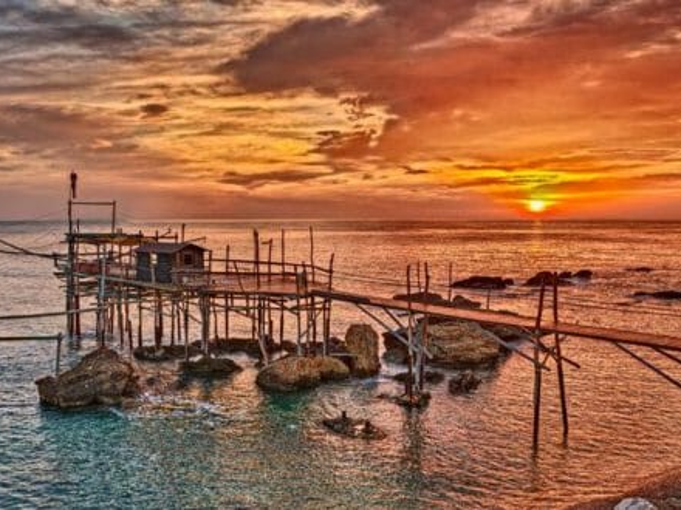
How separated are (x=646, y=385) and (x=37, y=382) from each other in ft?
85.7

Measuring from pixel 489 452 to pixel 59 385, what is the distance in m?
16.5

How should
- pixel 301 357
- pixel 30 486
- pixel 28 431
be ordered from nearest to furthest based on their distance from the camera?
pixel 30 486 < pixel 28 431 < pixel 301 357

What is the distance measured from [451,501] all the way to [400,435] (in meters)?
5.37

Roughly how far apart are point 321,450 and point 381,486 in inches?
128

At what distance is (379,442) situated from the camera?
81.0ft

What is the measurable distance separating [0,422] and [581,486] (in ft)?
64.9

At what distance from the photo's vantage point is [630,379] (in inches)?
1359

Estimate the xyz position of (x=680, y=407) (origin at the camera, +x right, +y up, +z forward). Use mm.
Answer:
(13269, -5993, 29923)

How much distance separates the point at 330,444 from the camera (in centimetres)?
2438

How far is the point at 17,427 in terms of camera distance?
2530 cm

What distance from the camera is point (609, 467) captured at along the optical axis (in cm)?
2302

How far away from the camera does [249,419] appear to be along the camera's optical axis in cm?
2700

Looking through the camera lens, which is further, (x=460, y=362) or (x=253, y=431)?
(x=460, y=362)

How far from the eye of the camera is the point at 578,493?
68.7 feet

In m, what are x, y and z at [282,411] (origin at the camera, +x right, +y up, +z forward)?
(-2.25, -6.06, 27.97)

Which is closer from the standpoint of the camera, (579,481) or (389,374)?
(579,481)

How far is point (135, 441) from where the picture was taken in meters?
24.1

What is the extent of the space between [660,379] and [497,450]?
13.8m

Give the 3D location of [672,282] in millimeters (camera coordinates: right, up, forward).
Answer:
(35418, -2917, 81662)

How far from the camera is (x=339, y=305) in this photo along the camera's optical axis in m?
60.9

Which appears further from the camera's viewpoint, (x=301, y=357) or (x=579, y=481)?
(x=301, y=357)

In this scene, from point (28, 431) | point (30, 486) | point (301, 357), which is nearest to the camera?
point (30, 486)
